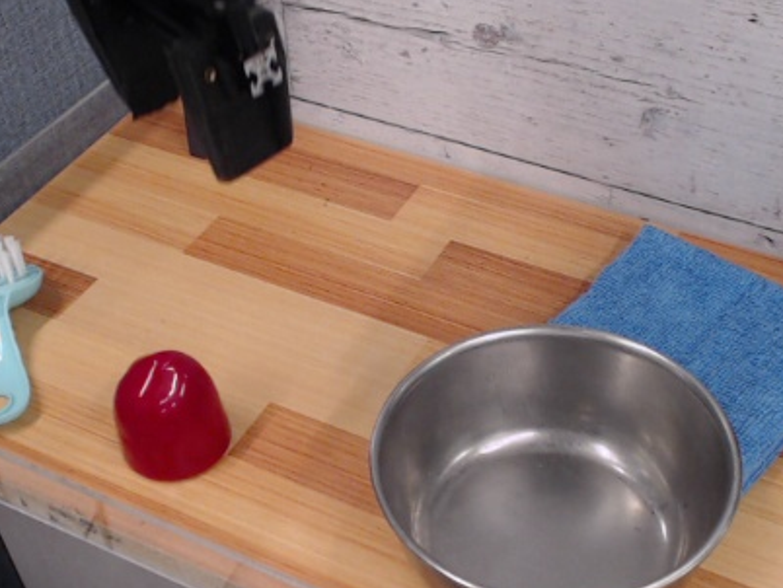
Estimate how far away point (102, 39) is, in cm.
36.6
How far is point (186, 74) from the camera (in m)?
0.322
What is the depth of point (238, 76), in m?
0.320
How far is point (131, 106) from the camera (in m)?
0.384
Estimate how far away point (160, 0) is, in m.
0.340
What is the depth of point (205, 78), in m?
0.318
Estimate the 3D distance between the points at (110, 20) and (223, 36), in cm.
6.8
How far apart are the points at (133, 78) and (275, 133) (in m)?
0.059
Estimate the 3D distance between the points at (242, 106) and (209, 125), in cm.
1.5
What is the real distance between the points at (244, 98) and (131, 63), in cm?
5.7
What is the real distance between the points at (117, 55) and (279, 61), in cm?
7.0
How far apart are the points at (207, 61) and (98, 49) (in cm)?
7.1
